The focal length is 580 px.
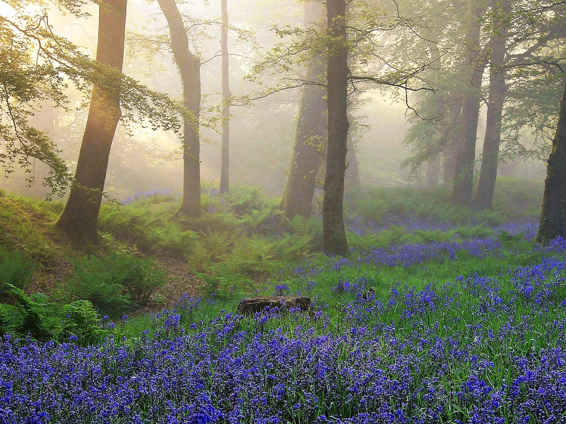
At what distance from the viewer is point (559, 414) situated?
3693 mm

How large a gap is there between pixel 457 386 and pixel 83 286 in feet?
20.1

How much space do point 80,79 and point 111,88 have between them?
3.28 ft

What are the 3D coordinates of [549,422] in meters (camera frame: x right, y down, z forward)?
(1.52, 1.21, 3.53)

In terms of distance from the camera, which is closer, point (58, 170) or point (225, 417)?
point (225, 417)

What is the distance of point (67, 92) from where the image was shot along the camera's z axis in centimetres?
4302

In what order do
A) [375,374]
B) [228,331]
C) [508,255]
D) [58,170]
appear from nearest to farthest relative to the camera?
[375,374], [228,331], [58,170], [508,255]

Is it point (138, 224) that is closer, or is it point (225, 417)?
point (225, 417)

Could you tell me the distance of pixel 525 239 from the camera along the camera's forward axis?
14.8 m

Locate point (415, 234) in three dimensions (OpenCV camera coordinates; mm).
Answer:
(3781, 655, 17180)

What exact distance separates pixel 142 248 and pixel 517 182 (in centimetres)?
2406

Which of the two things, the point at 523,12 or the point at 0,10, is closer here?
the point at 0,10

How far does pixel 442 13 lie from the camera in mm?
25382

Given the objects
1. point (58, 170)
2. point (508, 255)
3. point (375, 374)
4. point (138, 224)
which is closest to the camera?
point (375, 374)

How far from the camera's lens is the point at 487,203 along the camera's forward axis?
25.3 metres

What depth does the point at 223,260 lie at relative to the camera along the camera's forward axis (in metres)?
13.2

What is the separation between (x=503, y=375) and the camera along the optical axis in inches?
183

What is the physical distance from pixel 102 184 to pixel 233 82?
133ft

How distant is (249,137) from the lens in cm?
4844

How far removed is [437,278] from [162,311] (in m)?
4.59

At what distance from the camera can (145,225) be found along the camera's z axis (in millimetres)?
15106

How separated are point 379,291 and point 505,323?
100 inches

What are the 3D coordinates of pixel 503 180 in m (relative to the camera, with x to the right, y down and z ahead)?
(11.72, -1.70, 32.38)
